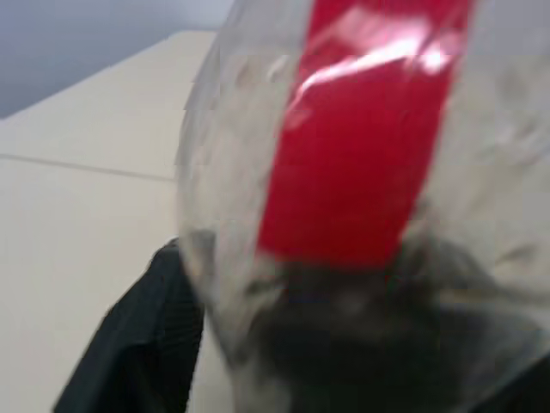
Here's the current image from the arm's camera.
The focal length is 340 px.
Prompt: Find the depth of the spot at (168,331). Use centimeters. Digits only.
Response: 7

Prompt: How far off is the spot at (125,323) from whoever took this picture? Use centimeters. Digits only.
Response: 6

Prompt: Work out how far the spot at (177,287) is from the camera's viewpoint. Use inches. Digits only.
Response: 3

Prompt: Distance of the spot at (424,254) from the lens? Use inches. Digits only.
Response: 2

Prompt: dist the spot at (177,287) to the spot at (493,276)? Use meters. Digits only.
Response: 0.06

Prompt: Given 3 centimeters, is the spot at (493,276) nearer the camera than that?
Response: no

